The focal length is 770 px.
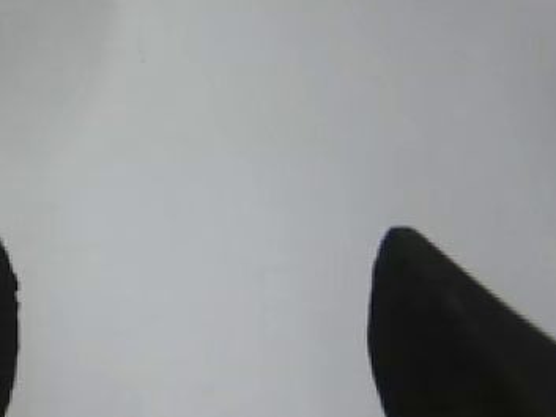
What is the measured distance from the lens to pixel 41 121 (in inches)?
16.34

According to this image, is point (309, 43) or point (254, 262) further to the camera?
point (309, 43)

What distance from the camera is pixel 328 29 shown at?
1.498 ft

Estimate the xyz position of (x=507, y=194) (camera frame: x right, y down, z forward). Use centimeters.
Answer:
(11.6, -0.8, 40.7)

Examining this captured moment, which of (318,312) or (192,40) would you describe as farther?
(192,40)

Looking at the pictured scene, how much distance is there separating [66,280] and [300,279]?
0.368ft

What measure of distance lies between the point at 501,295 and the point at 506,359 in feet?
0.999

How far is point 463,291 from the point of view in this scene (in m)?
0.101

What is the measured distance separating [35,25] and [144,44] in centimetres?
6.9

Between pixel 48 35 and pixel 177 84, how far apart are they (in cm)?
8.8

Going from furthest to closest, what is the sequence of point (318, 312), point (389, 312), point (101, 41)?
point (101, 41)
point (318, 312)
point (389, 312)

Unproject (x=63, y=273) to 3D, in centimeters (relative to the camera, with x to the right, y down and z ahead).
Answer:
(-10.4, 3.2, 37.3)

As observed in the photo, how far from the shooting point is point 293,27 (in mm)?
456

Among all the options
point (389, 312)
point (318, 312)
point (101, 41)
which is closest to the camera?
point (389, 312)

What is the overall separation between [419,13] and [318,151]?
0.391 ft

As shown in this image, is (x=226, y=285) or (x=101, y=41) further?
(x=101, y=41)

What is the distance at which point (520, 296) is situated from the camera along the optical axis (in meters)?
0.380

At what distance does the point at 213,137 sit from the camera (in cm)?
41.5

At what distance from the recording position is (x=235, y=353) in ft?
1.175

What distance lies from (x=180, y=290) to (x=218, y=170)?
69 mm

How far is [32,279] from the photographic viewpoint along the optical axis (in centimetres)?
37.0

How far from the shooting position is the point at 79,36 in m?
0.445

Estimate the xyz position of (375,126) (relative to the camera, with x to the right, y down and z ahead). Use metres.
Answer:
(0.053, -0.045, 0.423)
